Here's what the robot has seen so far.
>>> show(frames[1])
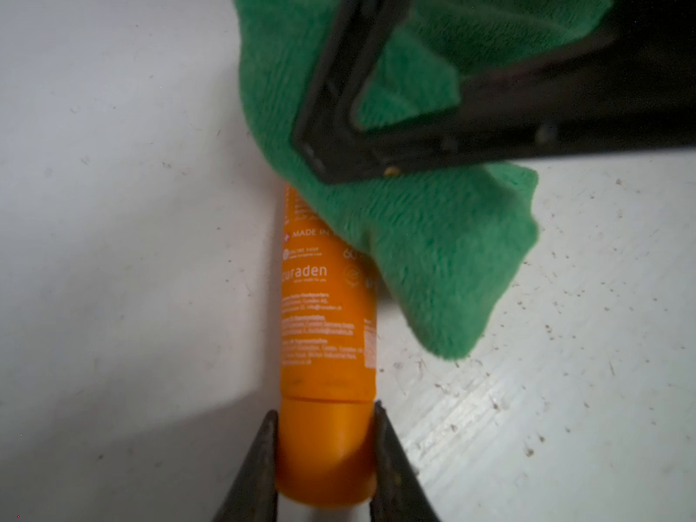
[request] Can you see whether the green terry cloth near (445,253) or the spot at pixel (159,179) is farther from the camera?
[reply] the spot at pixel (159,179)
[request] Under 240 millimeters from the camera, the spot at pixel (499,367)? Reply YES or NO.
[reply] YES
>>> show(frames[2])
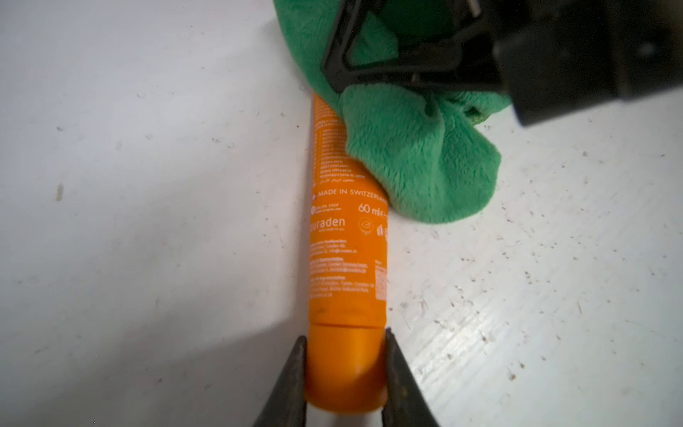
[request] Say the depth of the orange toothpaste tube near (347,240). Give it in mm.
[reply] 91 millimeters
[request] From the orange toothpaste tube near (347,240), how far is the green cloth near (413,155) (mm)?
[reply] 41 millimeters
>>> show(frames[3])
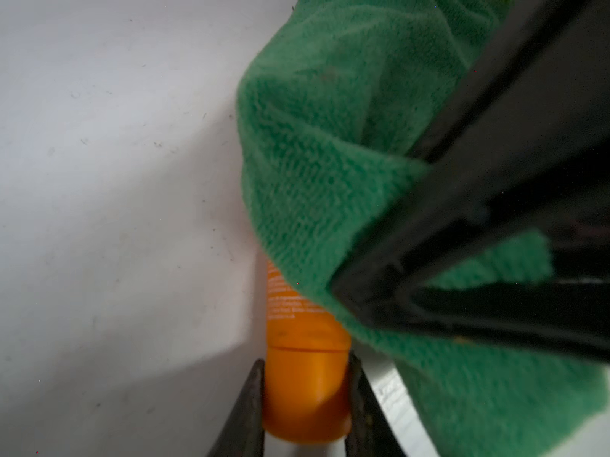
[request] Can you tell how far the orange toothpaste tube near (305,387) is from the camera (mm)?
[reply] 81 millimeters
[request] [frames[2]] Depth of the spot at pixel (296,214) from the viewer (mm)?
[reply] 112 millimeters
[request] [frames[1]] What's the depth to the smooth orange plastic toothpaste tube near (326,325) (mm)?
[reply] 87 millimeters
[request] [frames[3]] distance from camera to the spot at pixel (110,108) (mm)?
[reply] 116 millimeters
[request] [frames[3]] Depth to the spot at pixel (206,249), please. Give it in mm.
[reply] 105 millimeters
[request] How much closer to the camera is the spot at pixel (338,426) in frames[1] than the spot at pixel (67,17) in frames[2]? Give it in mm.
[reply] 51 millimeters
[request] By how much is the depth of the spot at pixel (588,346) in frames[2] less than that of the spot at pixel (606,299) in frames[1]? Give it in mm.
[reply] 24 millimeters
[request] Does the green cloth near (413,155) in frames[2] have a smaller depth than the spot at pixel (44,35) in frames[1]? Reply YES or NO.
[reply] YES
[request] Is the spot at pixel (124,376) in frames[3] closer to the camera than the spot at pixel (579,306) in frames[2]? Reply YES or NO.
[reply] YES
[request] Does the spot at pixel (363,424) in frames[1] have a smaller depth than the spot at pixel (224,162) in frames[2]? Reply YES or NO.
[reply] YES
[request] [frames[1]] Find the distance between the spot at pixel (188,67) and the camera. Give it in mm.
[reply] 125 millimeters
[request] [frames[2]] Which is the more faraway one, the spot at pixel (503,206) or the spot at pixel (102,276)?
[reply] the spot at pixel (503,206)
